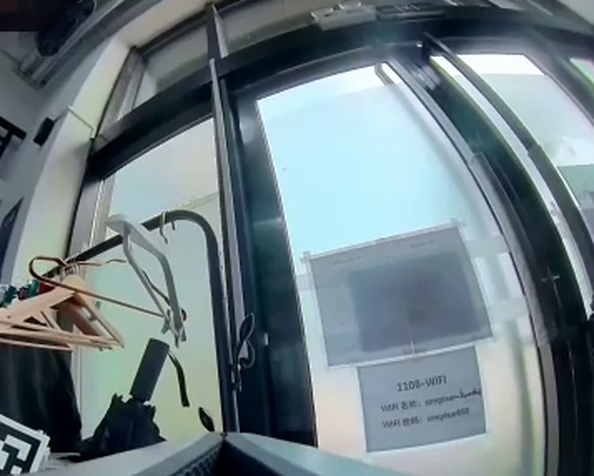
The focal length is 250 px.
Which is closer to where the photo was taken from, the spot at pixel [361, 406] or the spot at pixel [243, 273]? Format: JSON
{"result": "spot at pixel [361, 406]"}
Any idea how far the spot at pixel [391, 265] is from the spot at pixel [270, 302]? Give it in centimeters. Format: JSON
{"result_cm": 33.5}
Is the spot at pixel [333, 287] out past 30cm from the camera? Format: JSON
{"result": true}
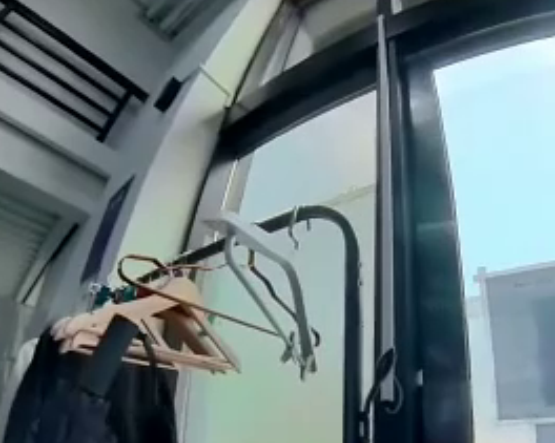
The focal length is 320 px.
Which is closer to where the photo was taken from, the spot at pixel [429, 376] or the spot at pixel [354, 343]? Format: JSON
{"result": "spot at pixel [354, 343]"}
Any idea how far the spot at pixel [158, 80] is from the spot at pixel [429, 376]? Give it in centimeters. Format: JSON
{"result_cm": 299.2}
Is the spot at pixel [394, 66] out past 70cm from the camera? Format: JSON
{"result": true}
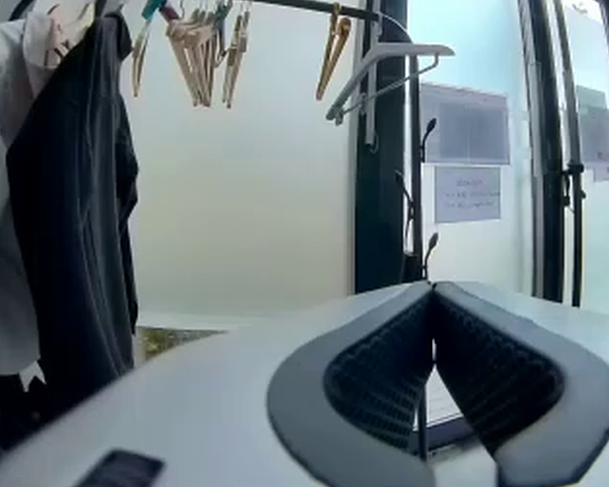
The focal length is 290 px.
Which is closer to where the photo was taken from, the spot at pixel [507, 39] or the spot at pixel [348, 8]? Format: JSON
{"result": "spot at pixel [348, 8]"}
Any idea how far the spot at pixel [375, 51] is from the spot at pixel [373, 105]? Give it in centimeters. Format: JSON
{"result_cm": 25.4}
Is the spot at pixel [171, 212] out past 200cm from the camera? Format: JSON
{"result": false}
